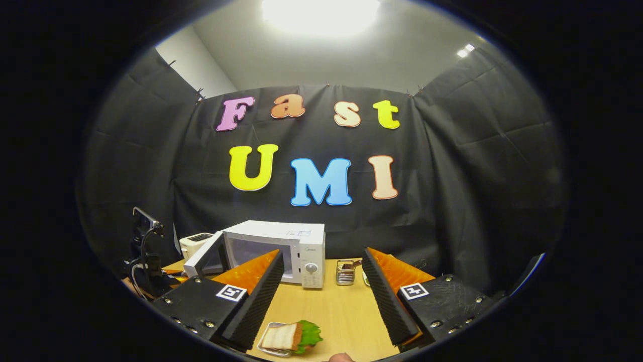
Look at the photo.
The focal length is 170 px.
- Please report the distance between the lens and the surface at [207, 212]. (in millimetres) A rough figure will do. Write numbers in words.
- Eight hundred thirty-four millimetres.
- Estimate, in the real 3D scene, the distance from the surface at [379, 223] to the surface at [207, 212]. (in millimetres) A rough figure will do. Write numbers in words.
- One thousand eighty-two millimetres.
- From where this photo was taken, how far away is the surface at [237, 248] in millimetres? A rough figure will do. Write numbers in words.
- Five hundred fifty-two millimetres.
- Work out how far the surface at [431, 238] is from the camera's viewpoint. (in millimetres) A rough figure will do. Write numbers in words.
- Seven hundred ninety-six millimetres.
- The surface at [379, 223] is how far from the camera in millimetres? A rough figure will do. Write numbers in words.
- Eight hundred eighty-seven millimetres.
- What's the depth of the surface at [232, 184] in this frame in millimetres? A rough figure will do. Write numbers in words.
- Eight hundred sixty-six millimetres.
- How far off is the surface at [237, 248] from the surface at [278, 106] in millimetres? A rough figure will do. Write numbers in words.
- Nine hundred eighty-three millimetres.
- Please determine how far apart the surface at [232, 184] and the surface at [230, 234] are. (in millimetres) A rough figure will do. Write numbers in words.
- Four hundred forty-seven millimetres.
